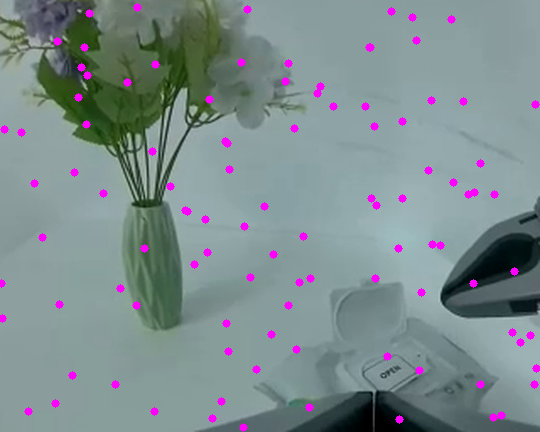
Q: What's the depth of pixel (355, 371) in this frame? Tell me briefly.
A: I'd estimate 17 cm.
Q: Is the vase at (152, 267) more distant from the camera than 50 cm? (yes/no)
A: no
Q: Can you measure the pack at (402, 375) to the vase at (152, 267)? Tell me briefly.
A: It's about 24 cm.
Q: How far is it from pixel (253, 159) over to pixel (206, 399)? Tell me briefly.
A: Best guess: 45 cm.
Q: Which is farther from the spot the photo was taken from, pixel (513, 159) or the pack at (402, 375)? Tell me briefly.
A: Pixel (513, 159).
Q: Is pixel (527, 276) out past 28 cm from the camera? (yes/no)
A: no
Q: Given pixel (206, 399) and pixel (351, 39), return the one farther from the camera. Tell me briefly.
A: Pixel (351, 39), I'd say.
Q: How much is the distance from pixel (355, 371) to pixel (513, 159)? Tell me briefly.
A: It comes to 85 cm.
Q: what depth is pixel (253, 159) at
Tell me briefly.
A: It's roughly 56 cm from the lens.
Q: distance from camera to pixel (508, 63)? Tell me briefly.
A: Depth: 48 cm.
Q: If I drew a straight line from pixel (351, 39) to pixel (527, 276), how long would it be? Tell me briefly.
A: Around 56 cm, point to point.
